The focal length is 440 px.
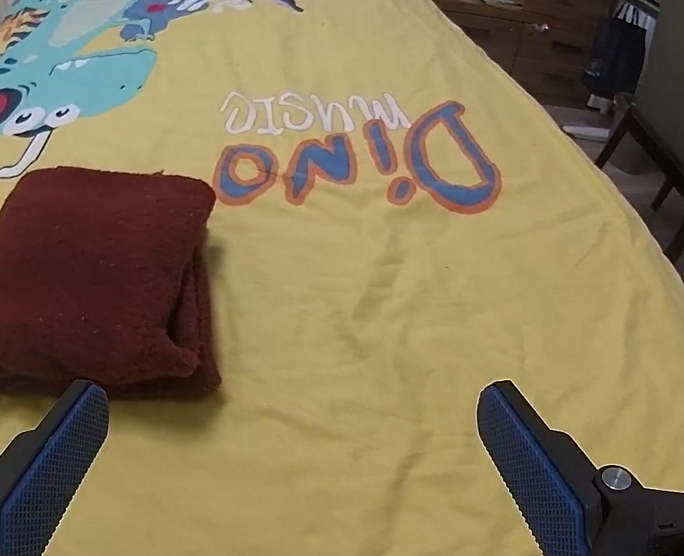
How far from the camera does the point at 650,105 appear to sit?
91.1cm

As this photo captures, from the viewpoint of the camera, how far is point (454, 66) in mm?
786

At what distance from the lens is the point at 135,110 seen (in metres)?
0.610

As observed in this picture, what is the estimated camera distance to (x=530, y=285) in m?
0.440

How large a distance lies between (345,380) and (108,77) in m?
0.716

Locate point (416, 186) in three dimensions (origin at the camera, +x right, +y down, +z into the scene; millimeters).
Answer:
(90, -108, 517)

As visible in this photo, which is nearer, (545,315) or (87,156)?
(545,315)

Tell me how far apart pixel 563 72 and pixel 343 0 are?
124.8 cm

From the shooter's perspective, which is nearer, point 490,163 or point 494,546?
point 494,546

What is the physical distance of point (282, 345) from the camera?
1.247 ft

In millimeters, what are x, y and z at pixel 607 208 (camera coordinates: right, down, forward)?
(374, -90, 535)

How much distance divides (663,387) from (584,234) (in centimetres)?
21.4

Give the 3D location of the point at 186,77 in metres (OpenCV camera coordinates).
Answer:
(-0.267, -0.349, 0.683)

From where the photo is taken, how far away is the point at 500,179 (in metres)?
0.548

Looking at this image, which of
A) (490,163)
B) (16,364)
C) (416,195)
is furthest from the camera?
(490,163)

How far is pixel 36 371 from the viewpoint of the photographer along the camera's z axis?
0.916 ft

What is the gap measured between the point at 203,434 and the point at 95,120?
53.7cm

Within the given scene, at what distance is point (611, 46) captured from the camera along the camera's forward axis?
53.07 inches

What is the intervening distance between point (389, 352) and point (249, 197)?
241mm

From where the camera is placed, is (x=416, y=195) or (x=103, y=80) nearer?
(x=416, y=195)

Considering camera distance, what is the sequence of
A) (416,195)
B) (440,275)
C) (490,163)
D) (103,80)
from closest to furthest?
(440,275) < (416,195) < (490,163) < (103,80)

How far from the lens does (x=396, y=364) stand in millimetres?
376

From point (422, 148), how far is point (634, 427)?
1.424ft
